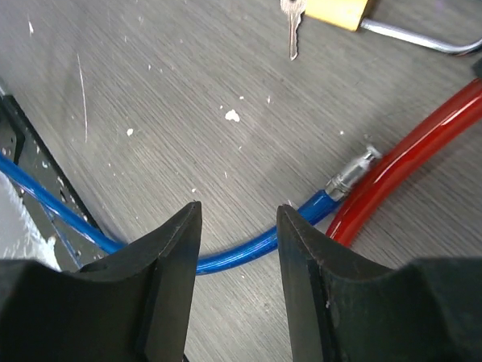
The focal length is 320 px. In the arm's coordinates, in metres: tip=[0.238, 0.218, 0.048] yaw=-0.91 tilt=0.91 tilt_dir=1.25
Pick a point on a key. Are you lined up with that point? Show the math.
Key: at (292, 2)
Going straight down, the gripper lands at: (280, 194)
Error right in the picture ≈ 0.009 m
Error up in the picture ≈ 0.099 m
Picture right, in the arm's axes = (cos(yaw), sin(yaw)) = (cos(-0.91), sin(-0.91)) = (0.614, -0.790)
Picture up, in the arm's axes = (-sin(yaw), cos(yaw)) = (0.790, 0.614)
Move = error right * picture right + error up * picture up = 0.009 * (0.614, -0.790) + 0.099 * (0.790, 0.614) = (0.084, 0.054) m
Target = tip + move = (0.238, 0.218) + (0.084, 0.054) = (0.322, 0.272) m
Length of the move = sqrt(0.084^2 + 0.054^2) = 0.100 m
Lined up (within 0.02 m)? 0.100 >= 0.02, so no
